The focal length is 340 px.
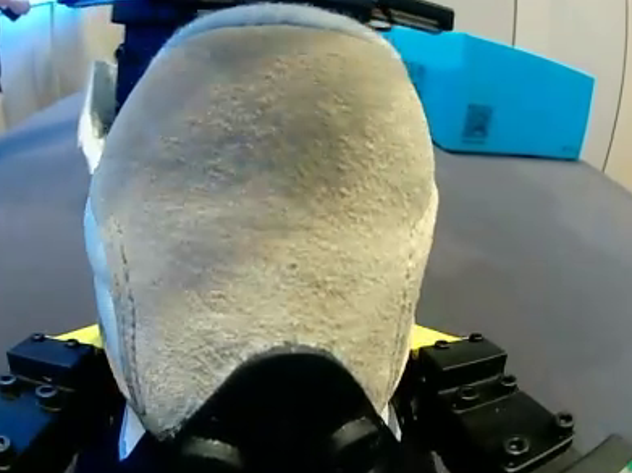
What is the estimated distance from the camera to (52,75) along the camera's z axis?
1385mm

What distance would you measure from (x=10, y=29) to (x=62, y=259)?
216.4cm

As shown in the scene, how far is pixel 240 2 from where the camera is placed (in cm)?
7.6

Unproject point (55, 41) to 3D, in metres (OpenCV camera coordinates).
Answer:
(-1.461, -1.105, 1.279)

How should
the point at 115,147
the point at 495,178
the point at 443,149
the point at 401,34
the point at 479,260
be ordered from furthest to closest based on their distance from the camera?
the point at 401,34, the point at 443,149, the point at 495,178, the point at 479,260, the point at 115,147

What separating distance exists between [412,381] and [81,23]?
2.174 meters

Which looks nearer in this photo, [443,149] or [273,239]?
[273,239]

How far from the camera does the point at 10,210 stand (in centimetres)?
18.8

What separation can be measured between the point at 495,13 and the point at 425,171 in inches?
82.07

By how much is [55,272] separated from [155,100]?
0.156 m

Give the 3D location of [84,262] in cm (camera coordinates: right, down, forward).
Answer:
(-12.8, 1.8, 16.0)

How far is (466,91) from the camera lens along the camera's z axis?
13.23 inches

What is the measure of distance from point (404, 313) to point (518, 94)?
411mm

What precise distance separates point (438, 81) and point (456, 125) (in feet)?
0.198

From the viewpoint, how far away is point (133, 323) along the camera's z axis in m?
0.059

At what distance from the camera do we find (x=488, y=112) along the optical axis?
0.355m

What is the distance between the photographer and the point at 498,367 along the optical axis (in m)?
0.076

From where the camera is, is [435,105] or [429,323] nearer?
[429,323]

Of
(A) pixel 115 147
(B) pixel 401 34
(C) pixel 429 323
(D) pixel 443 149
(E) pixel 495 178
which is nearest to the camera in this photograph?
(A) pixel 115 147

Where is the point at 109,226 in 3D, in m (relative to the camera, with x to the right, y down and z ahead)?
(-0.039, -0.001, 0.057)

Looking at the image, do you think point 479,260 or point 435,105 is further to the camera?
point 435,105

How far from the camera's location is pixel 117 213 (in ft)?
0.185

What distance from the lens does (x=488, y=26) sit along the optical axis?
1.472 m
